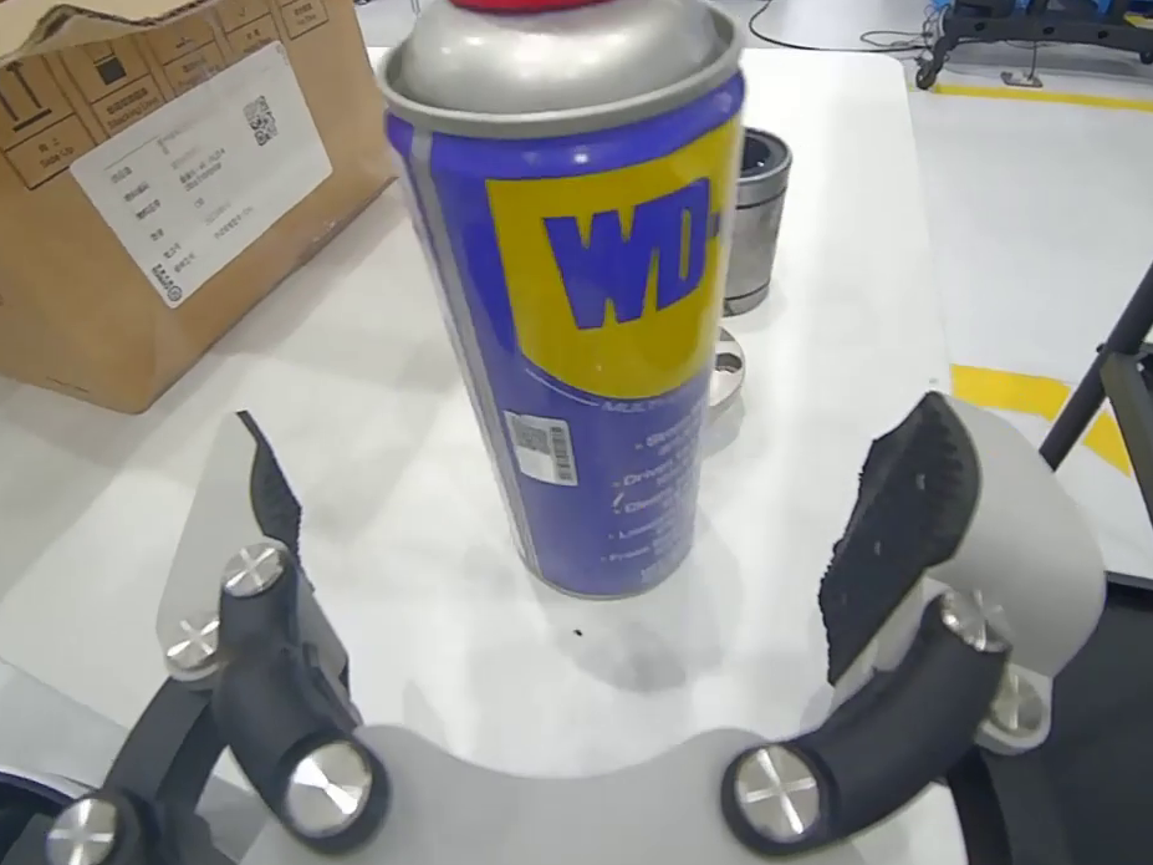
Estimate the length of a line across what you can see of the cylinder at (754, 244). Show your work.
Physical span ≈ 7.9 cm
Endpoints: (746, 311), (769, 132)
Apparent span = sqrt((769 - 746)^2 + (311 - 132)^2) = 180 px
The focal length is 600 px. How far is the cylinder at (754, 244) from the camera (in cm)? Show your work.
Distance from the camera = focal length * physical span / apparent span = 600 * 7.9 / 180 = 26.3 cm
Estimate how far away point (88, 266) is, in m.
0.237
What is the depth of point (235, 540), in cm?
8.6
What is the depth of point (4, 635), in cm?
20.3
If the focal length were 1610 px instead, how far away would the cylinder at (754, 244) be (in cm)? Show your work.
Distance from the camera = focal length * physical span / apparent span = 1610 * 7.9 / 180 = 70.7 cm
